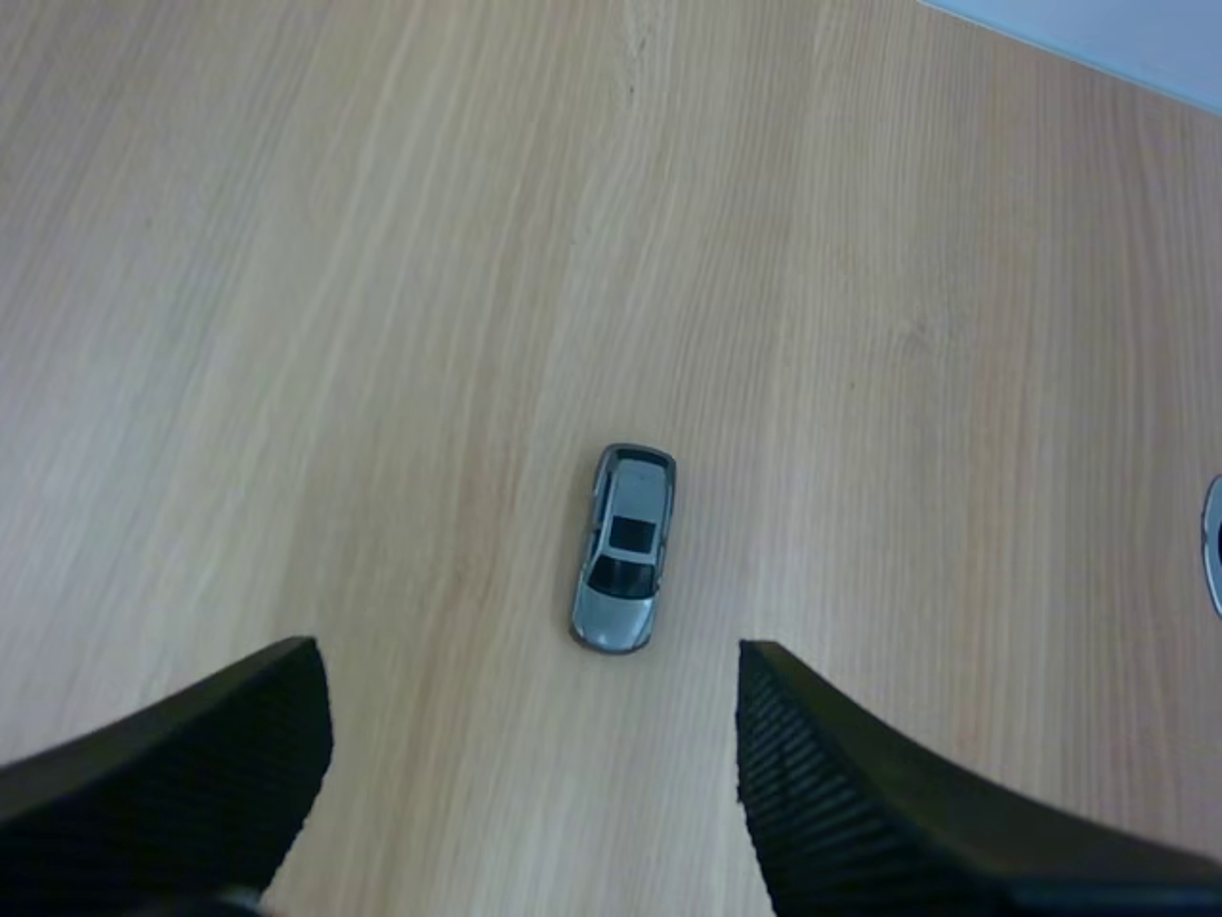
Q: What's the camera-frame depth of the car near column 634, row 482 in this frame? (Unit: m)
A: 0.235 metres
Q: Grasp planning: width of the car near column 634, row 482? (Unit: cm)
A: 2.4 centimetres
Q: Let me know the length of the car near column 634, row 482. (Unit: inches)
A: 2.6 inches
